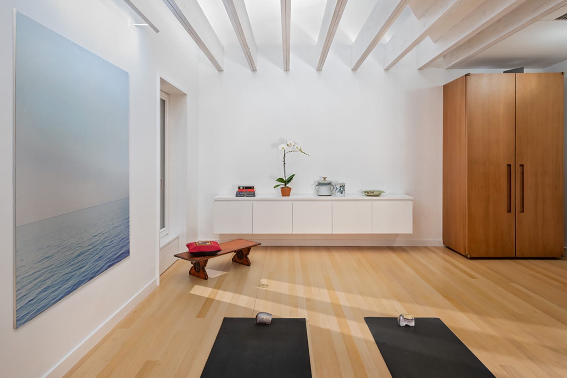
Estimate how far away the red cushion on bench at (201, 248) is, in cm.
372.9
